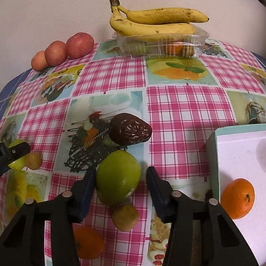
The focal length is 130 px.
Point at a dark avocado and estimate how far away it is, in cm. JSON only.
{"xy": [131, 130], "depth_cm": 12.3}
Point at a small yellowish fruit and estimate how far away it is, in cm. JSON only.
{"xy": [125, 217], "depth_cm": 9.2}
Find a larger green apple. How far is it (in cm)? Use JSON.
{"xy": [118, 177], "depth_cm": 9.8}
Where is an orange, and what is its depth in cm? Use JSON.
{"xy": [89, 242], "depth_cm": 8.1}
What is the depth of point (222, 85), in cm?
14.2
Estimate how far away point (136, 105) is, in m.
0.163
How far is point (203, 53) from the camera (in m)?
0.202
